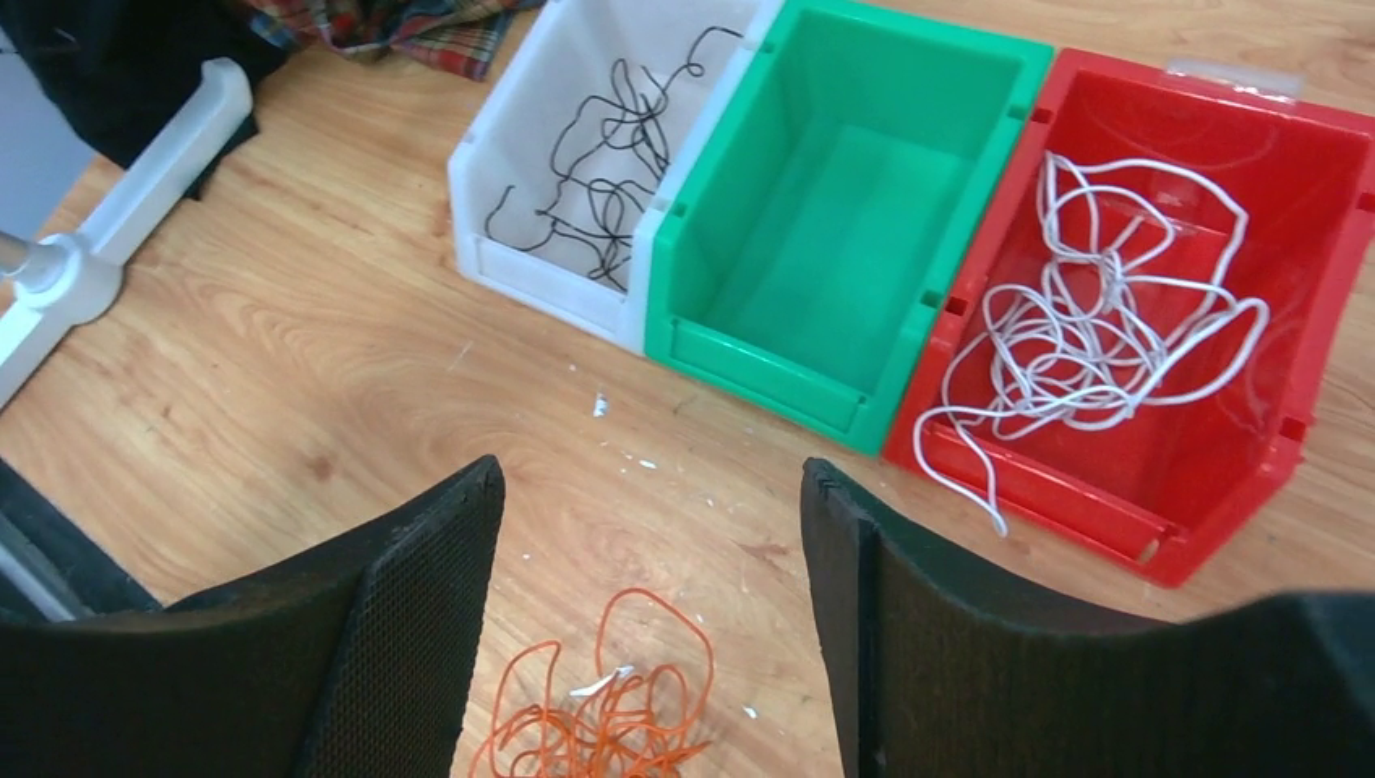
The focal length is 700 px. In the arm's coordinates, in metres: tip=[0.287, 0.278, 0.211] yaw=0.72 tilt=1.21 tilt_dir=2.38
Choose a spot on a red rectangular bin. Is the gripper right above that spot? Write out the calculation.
Red rectangular bin: at (1148, 487)
Going straight down, the gripper lands at: (764, 559)
Gap right in the image ≈ 0.166 m
Gap up in the image ≈ 0.026 m
Image right, in the arm's axes = (cos(yaw), sin(yaw)) = (cos(0.72), sin(0.72)) = (0.752, 0.659)
Image up, in the arm's axes = (-sin(yaw), cos(yaw)) = (-0.659, 0.752)
Move = gap right · image right + gap up · image up = 0.166 · (0.752, 0.659) + 0.026 · (-0.659, 0.752) = (0.108, 0.129) m
Target = tip + move = (0.287, 0.278) + (0.108, 0.129) = (0.395, 0.407) m
Distance to move = √(0.108² + 0.129²) = 0.168 m
Lined up (within 0.02 m)? 0.168 ≥ 0.02, so no
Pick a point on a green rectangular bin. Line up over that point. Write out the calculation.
Green rectangular bin: at (814, 235)
Going straight down, the gripper lands at: (764, 559)
Gap right in the image ≈ 0.034 m
Gap up in the image ≈ 0.166 m
Image right, in the arm's axes = (cos(yaw), sin(yaw)) = (cos(0.72), sin(0.72)) = (0.752, 0.659)
Image up, in the arm's axes = (-sin(yaw), cos(yaw)) = (-0.659, 0.752)
Move = gap right · image right + gap up · image up = 0.034 · (0.752, 0.659) + 0.166 · (-0.659, 0.752) = (-0.084, 0.147) m
Target = tip + move = (0.287, 0.278) + (-0.084, 0.147) = (0.203, 0.425) m
Distance to move = √((-0.084)² + 0.147²) = 0.169 m
Lined up to begin with (within 0.02 m)? 0.169 ≥ 0.02, so no
